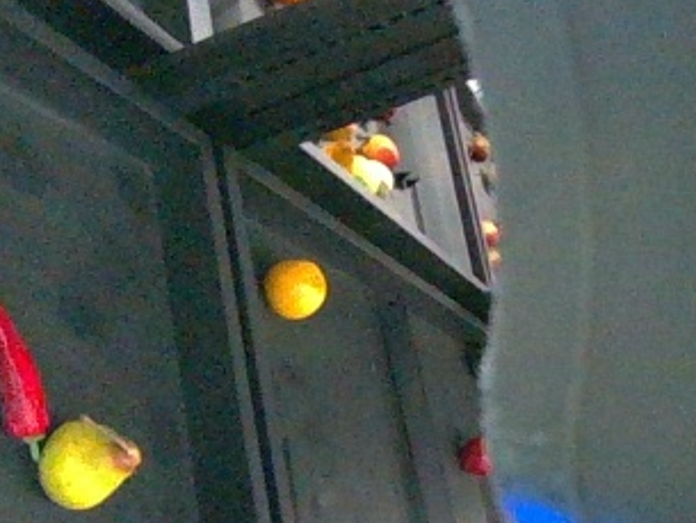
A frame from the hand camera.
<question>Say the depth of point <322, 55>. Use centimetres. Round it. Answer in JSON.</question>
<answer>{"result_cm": 106}</answer>
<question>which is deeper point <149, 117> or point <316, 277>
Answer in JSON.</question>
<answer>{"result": "point <316, 277>"}</answer>
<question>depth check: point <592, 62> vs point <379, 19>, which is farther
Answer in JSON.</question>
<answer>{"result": "point <379, 19>"}</answer>
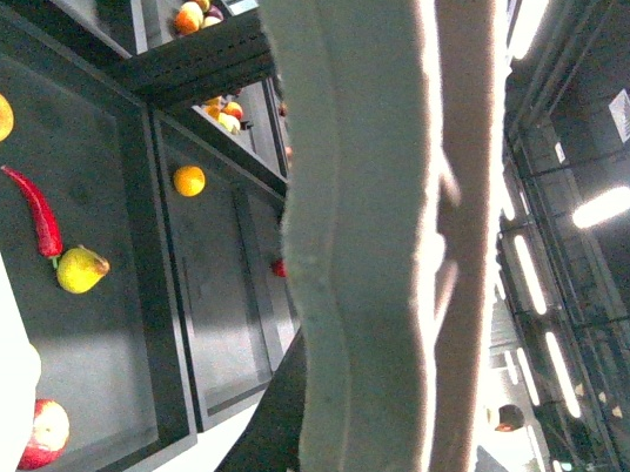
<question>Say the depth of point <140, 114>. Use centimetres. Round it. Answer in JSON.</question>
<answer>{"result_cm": 101}</answer>
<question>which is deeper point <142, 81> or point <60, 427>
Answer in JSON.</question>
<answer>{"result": "point <142, 81>"}</answer>
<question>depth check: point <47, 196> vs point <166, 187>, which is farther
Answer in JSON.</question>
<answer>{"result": "point <166, 187>"}</answer>
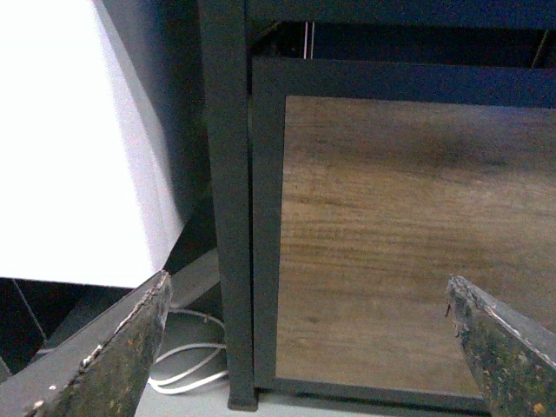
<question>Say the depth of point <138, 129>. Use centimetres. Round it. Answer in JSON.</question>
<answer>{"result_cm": 31}</answer>
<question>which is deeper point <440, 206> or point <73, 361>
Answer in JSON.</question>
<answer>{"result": "point <440, 206>"}</answer>
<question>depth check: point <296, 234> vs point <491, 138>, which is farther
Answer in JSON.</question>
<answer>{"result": "point <296, 234>"}</answer>
